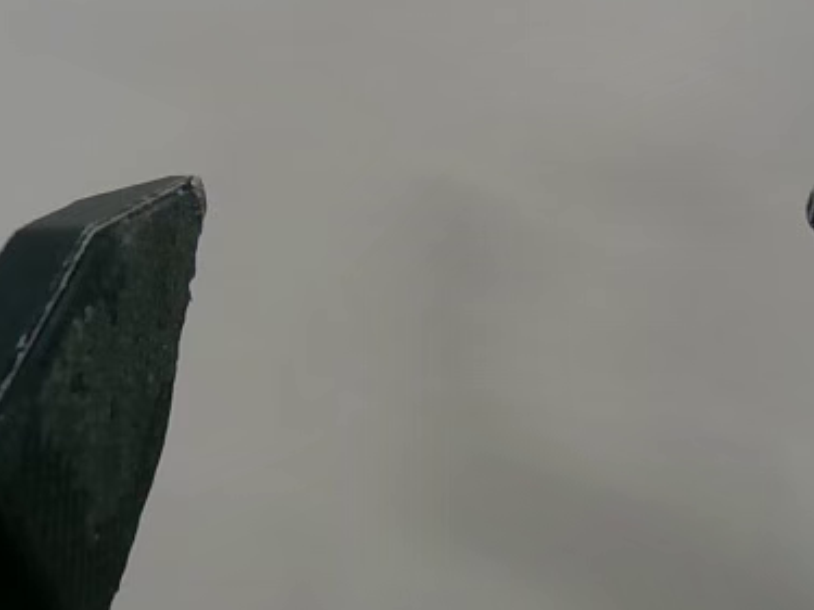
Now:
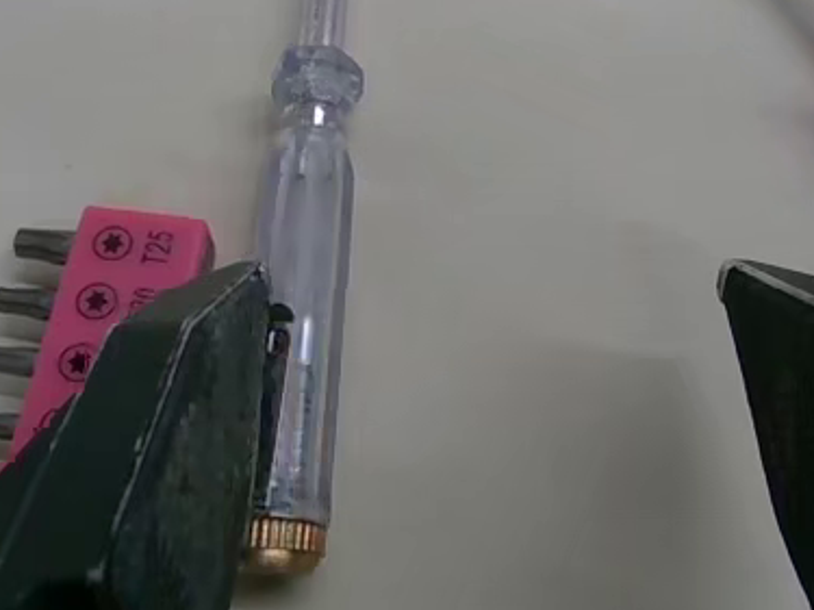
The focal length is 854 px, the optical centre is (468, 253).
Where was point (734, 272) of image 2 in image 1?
on the gripper
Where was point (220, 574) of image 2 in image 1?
on the gripper
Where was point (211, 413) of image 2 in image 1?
on the gripper
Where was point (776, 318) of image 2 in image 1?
on the gripper
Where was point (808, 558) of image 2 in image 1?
on the gripper
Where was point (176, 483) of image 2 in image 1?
on the gripper
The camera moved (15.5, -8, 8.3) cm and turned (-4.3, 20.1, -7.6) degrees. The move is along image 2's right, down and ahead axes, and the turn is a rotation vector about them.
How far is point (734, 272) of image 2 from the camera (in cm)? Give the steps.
In image 1: it moves with the camera, so can't triangulate
Estimated depth ≈ 9.8 cm
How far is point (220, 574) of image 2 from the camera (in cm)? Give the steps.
In image 1: it moves with the camera, so can't triangulate
Estimated depth ≈ 7.5 cm
